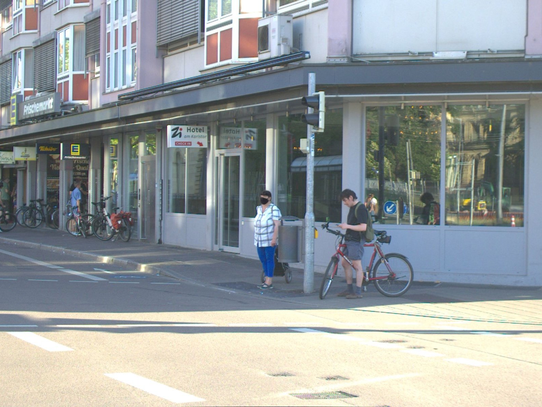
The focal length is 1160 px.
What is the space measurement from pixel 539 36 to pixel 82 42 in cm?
2039

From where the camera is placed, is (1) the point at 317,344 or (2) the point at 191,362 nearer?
(2) the point at 191,362

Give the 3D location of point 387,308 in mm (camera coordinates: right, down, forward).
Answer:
(1625, 1456, 16171)

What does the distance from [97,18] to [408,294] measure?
2015 cm

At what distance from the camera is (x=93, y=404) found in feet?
27.3

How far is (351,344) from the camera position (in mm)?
11913

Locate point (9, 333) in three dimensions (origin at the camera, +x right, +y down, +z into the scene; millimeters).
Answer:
(-2679, 1323, 11898)

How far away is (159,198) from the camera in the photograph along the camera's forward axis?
30.9 metres

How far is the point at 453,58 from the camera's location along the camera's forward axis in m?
19.1

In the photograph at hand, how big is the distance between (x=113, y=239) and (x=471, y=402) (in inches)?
884

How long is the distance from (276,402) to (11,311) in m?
6.56

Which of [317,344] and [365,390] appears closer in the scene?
[365,390]

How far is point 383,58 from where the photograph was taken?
65.0 ft

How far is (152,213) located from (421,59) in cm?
1322

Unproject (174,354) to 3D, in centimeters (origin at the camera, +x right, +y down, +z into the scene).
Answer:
(-90, 139, 1083)

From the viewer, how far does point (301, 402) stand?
27.9 feet

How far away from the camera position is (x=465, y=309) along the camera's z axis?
52.8 ft

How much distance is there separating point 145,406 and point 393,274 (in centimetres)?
1000

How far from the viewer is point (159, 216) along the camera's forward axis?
3125 centimetres

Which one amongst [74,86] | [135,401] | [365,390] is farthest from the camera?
[74,86]

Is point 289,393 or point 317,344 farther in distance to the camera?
point 317,344

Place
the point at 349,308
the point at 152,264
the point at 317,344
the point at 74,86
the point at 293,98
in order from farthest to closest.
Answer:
1. the point at 74,86
2. the point at 152,264
3. the point at 293,98
4. the point at 349,308
5. the point at 317,344

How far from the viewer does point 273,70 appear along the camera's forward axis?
2293 centimetres
